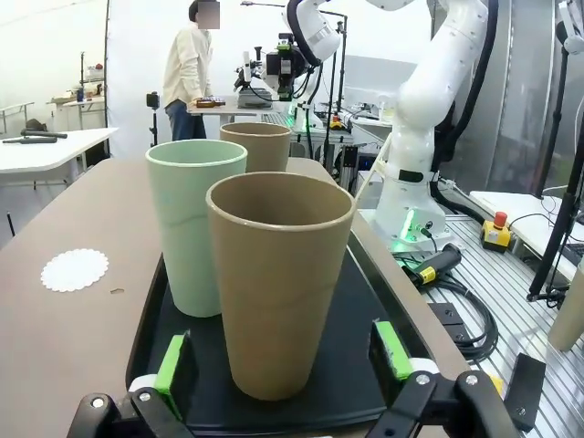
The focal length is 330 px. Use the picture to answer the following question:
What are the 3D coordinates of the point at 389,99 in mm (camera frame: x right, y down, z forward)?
(672, -834, 2014)

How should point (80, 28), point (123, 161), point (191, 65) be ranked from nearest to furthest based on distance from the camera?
point (123, 161), point (191, 65), point (80, 28)

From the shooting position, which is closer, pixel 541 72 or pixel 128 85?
pixel 541 72

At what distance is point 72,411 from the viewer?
189 mm

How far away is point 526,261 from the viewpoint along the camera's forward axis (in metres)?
0.71

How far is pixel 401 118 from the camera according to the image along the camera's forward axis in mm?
678

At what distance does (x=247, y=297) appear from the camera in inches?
6.85

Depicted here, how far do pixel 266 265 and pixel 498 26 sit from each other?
3573 millimetres

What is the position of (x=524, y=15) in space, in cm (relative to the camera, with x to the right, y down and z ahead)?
(215.8, -190.7, 199.8)

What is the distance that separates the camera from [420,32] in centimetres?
283.0

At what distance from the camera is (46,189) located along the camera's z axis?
2.80 m

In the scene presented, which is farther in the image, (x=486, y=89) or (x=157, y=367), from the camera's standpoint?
(x=486, y=89)

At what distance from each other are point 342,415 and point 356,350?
0.07 meters

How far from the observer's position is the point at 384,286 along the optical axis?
1.172 feet

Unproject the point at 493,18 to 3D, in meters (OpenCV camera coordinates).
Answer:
(0.441, -0.442, 0.510)

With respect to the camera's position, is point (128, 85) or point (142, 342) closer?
point (142, 342)

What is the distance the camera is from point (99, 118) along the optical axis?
312.2 cm

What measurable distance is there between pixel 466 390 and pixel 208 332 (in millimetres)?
241

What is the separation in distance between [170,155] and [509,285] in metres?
0.72

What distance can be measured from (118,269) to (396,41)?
3.45m

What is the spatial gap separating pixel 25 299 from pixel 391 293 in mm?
420

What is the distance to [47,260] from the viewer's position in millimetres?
366

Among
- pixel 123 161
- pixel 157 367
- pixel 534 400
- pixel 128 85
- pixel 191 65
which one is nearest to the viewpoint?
pixel 157 367
